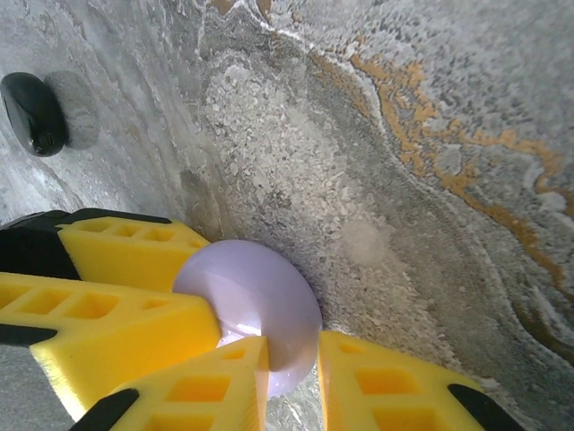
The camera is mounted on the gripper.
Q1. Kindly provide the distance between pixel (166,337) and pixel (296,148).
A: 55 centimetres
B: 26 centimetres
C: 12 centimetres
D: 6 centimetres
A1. D: 6 centimetres

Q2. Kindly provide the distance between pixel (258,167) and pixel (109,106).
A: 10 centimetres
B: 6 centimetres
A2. A: 10 centimetres

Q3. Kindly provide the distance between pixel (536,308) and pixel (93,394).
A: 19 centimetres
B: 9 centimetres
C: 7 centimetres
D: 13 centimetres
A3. B: 9 centimetres

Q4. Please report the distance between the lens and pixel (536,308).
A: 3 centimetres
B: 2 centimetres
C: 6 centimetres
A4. C: 6 centimetres

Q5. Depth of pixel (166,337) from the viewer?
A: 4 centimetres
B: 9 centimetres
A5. B: 9 centimetres

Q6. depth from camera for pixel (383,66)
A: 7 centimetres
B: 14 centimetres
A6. A: 7 centimetres

